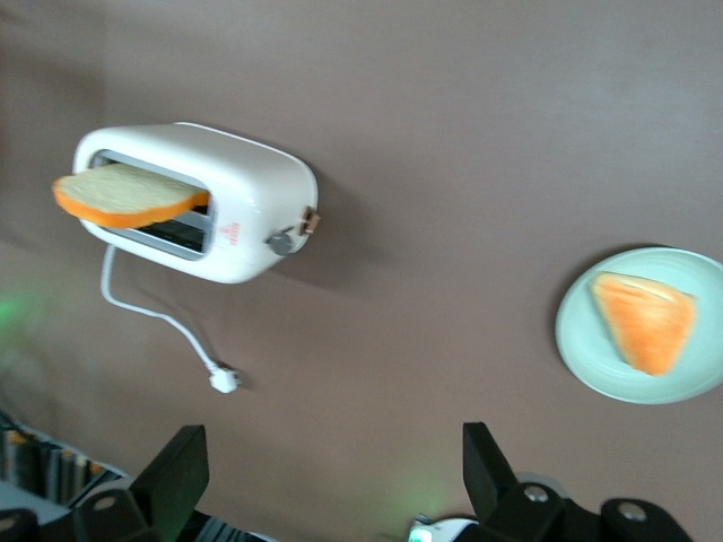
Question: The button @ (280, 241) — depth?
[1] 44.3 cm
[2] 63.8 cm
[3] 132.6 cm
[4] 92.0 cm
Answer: [1] 44.3 cm

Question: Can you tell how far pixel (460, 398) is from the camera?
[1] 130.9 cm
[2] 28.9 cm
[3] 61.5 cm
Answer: [3] 61.5 cm

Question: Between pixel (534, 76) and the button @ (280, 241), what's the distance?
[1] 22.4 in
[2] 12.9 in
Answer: [2] 12.9 in

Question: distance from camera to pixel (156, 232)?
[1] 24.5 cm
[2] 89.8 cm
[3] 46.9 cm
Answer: [3] 46.9 cm

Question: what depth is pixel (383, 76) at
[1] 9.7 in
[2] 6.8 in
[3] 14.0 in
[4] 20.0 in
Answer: [4] 20.0 in

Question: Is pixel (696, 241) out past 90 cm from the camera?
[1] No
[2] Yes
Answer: [1] No

